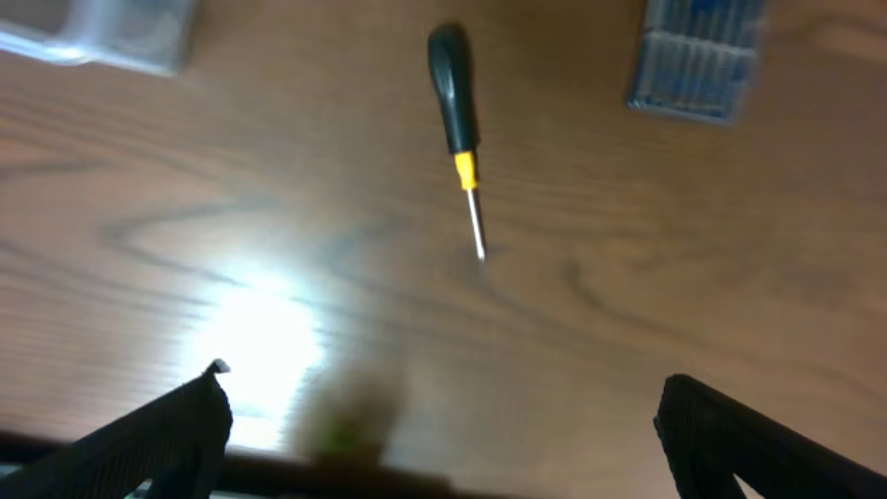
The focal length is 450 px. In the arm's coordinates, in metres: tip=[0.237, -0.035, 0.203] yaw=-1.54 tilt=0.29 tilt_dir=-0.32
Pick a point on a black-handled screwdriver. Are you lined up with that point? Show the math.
Black-handled screwdriver: at (448, 40)
Where the gripper would land: (407, 250)
Gap right in the image ≈ 0.025 m
Gap up in the image ≈ 0.133 m
Image right, in the arm's axes = (cos(yaw), sin(yaw)) = (cos(-1.54), sin(-1.54)) = (0.031, -1.000)
Image up, in the arm's axes = (-sin(yaw), cos(yaw)) = (1.000, 0.031)
Move = gap right * image right + gap up * image up = 0.025 * (0.031, -1.000) + 0.133 * (1.000, 0.031) = (0.134, -0.021) m
New position = tip + move = (0.237, -0.035) + (0.134, -0.021) = (0.371, -0.056) m
Distance to move = sqrt(0.134^2 + (-0.021)^2) = 0.136 m
Lined up (within 0.02 m)? 0.136 >= 0.02, so no
